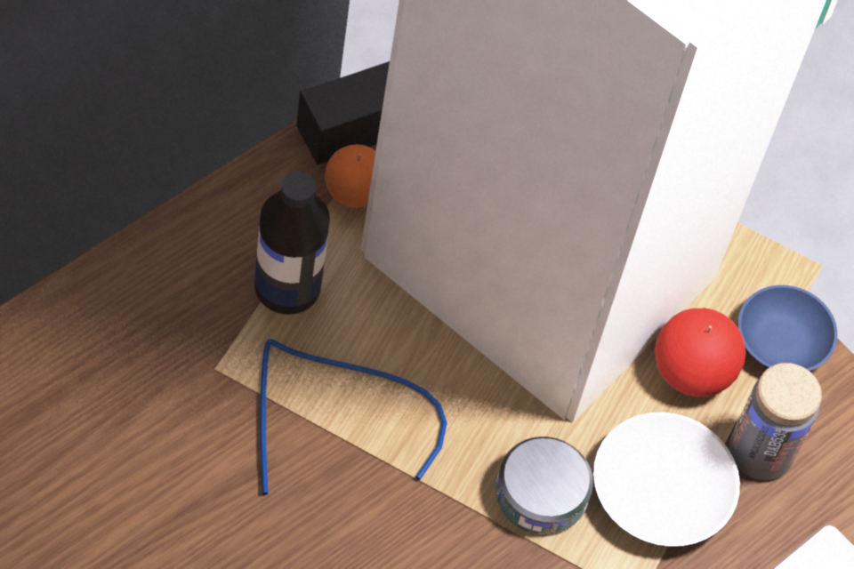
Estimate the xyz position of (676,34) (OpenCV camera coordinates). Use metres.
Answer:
(0.180, -0.181, 1.831)

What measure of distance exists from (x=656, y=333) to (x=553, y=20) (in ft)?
1.75

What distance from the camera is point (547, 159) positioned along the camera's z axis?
2.06 meters

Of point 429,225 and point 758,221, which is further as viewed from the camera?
point 758,221

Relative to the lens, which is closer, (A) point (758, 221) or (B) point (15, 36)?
(B) point (15, 36)

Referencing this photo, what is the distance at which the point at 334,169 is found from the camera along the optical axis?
2.40m

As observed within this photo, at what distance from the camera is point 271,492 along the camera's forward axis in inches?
89.58

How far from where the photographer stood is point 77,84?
8.553ft

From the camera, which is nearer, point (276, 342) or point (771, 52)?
point (771, 52)

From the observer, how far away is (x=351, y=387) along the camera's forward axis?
233.5 cm

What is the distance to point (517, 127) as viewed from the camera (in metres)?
2.06

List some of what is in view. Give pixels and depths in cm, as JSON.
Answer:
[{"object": "can", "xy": [543, 485], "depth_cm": 226.5}]

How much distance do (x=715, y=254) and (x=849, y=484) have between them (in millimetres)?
246

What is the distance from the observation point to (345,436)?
2309 millimetres

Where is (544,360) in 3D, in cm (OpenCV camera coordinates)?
(10.7, 6.9, 229.1)

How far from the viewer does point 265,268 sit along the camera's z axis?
7.592 ft

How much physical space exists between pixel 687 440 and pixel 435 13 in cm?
52.0

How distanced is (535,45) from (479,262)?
33.7 centimetres
